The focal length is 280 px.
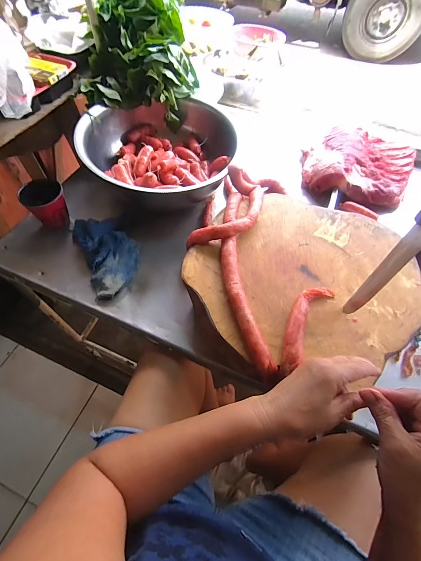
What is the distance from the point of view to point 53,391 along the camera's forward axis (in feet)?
3.52

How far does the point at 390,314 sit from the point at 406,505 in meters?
0.29

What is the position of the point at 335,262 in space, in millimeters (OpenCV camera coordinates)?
(235, -34, 530)

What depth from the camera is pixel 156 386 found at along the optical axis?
51.6 centimetres

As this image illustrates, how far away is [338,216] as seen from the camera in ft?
1.94

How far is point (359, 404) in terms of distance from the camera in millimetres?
308

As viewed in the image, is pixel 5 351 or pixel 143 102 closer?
pixel 143 102

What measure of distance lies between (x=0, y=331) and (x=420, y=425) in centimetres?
140.2

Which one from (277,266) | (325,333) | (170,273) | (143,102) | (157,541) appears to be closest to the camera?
(157,541)

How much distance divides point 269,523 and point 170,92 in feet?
2.95

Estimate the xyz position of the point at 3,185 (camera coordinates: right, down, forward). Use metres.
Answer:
(-0.782, -0.360, 1.065)

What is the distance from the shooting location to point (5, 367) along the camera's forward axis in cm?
109.2

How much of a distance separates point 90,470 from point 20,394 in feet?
3.16

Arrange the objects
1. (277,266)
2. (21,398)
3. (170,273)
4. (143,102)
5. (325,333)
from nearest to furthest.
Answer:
(325,333) < (277,266) < (170,273) < (143,102) < (21,398)

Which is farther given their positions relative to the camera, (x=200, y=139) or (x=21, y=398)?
(x=21, y=398)

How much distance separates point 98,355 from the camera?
1.13 m

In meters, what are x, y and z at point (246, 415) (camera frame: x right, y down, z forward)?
(0.039, 0.149, 0.311)

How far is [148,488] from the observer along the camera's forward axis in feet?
0.97

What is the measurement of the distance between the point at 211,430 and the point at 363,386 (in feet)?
0.80

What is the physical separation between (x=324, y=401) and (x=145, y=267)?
44.6 centimetres

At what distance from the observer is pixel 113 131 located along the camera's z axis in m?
0.69

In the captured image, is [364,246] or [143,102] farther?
[143,102]

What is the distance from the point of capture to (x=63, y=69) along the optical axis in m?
0.63
